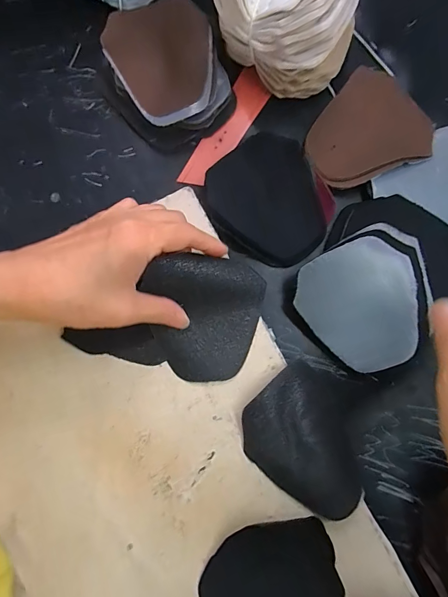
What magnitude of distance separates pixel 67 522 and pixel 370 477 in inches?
9.16

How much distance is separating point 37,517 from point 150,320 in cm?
16.4

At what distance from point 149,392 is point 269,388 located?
3.53 inches

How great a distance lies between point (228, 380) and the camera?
11.02 inches

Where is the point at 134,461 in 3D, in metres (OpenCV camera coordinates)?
(-0.065, 0.119, 0.274)

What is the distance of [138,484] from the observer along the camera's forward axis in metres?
0.272

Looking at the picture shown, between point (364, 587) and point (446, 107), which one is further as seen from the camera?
point (446, 107)

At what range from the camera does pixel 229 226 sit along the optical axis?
0.970 ft

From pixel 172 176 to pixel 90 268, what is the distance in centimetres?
14.6

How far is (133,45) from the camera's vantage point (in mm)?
301

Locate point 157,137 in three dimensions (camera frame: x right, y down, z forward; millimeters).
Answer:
(-59, -142, 316)

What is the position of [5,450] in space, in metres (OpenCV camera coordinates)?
(-0.162, 0.112, 0.279)

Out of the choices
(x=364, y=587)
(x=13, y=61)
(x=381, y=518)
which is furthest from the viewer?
(x=13, y=61)

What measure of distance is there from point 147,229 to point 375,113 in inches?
9.25

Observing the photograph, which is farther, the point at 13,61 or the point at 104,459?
the point at 13,61

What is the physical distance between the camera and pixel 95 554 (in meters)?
0.266

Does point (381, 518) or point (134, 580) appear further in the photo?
point (381, 518)

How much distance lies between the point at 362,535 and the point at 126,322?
0.229m

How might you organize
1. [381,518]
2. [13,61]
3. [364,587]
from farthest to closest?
1. [13,61]
2. [381,518]
3. [364,587]

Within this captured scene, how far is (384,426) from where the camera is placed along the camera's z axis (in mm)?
304

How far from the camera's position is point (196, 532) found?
26.9 cm

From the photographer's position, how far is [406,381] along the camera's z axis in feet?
1.006

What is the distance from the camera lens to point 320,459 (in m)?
0.266
